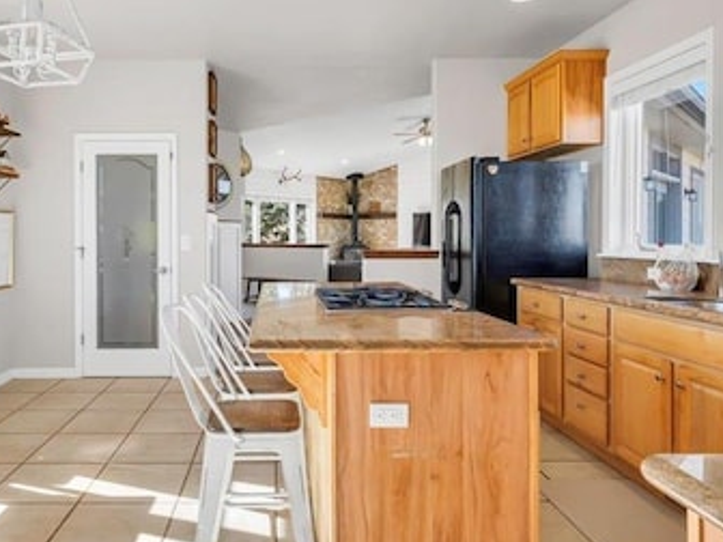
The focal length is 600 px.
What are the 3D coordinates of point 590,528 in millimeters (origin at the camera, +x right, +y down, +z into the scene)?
(868, 994, 2566)

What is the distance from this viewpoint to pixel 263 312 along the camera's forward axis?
2246 millimetres

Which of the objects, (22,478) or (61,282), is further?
(61,282)

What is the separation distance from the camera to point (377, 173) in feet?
45.2

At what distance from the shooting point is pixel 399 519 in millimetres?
1725

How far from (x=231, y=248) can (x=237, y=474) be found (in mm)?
4149

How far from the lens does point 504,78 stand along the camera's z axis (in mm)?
4812

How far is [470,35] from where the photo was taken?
4261mm

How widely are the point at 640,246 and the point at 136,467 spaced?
3162 millimetres

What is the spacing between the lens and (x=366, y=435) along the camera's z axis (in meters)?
1.70

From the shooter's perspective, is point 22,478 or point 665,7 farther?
point 665,7

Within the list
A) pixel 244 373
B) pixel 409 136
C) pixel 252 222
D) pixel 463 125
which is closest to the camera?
pixel 244 373

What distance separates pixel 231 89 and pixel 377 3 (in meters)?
2.48

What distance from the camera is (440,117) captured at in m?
4.78

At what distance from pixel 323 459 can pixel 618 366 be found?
67.9 inches

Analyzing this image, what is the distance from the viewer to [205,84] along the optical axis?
15.0 feet

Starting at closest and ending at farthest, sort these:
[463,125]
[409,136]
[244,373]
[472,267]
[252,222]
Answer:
[244,373]
[472,267]
[463,125]
[409,136]
[252,222]

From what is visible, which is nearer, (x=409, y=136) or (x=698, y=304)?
(x=698, y=304)

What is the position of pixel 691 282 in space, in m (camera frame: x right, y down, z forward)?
(1.58, 0.04, 3.20)

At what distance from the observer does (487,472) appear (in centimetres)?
175

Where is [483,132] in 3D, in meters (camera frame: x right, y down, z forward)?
(0.91, -1.09, 4.80)

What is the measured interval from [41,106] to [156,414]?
103 inches

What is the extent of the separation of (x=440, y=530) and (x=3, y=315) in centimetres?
391
